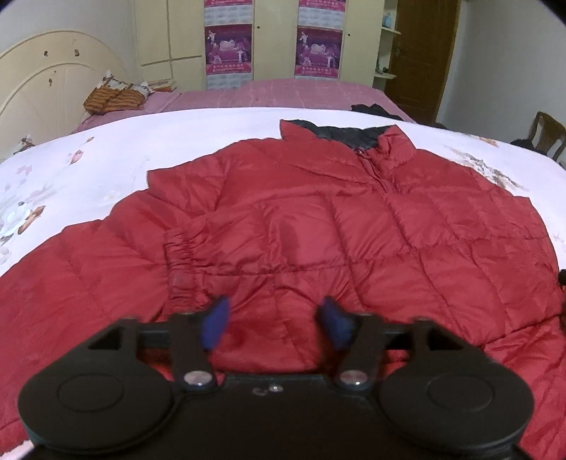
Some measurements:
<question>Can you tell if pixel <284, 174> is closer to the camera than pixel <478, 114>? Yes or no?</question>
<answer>Yes</answer>
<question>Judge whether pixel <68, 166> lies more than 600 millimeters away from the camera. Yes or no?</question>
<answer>No</answer>
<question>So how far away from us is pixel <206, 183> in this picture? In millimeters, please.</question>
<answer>247</answer>
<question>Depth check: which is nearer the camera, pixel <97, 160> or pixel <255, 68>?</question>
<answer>pixel <97, 160></answer>
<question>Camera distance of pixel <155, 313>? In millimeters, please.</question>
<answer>154</answer>
